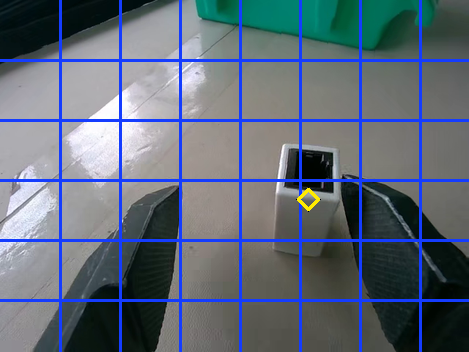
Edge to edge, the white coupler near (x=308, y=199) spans 1.7 cm.
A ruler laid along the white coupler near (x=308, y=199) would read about 3.8 cm.
